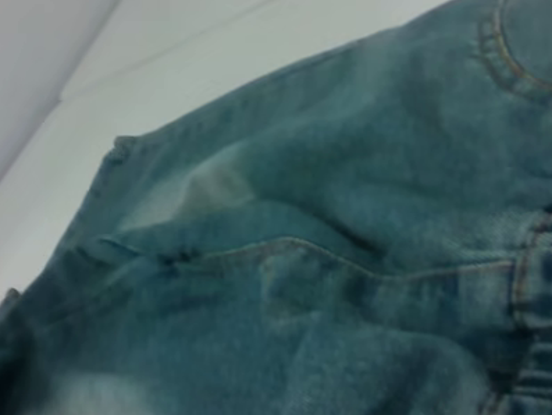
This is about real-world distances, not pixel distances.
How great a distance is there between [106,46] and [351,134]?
0.638 m

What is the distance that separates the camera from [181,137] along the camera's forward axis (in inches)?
23.22

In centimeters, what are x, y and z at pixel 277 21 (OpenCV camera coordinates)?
(0.1, -13.7, 62.0)

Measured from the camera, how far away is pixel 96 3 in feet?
3.365

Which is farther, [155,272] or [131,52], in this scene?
[131,52]

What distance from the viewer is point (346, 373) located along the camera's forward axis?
0.269m

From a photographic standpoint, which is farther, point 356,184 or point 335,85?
point 335,85

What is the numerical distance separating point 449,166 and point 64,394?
265mm

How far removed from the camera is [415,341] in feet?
0.863

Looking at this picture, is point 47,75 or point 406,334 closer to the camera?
point 406,334

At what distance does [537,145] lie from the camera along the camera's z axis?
1.022 ft

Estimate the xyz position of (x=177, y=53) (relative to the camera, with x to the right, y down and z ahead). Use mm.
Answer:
(-88, -137, 745)

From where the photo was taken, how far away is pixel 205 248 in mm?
419

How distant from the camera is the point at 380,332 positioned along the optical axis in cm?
27.4

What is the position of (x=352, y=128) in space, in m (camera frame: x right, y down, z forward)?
(0.034, -0.036, 0.381)

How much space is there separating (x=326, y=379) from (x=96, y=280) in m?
0.256

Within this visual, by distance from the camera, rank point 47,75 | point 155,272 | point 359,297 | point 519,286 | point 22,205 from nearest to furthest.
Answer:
point 519,286 → point 359,297 → point 155,272 → point 22,205 → point 47,75

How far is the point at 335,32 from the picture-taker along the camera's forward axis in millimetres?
536

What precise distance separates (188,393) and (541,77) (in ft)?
0.673

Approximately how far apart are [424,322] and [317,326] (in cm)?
3.7

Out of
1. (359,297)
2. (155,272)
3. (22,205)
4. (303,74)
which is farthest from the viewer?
(22,205)

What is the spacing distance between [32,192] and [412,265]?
571mm

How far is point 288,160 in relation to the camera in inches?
16.09
